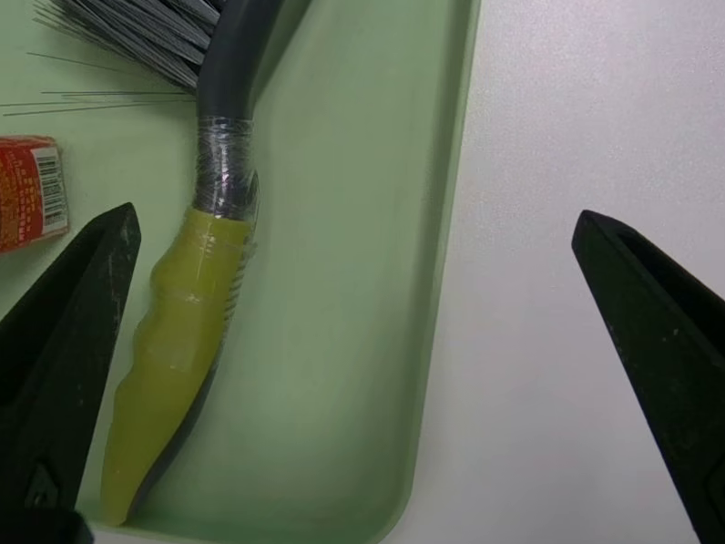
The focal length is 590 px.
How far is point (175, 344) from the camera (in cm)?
18.4
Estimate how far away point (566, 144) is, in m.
0.20
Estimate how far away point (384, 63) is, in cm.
20.3
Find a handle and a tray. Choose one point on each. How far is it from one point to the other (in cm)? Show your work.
Handle: pixel (196, 273), depth ≈ 17.9 cm
Tray: pixel (285, 483), depth ≈ 21.4 cm
Difference across the image ≈ 8.2 cm
Depth difference = 21.4 - 17.9 = 3.5 cm
Straight-line distance = √(difference across the image² + depth difference²) = √(8.2² + 3.5²) = 8.9 cm
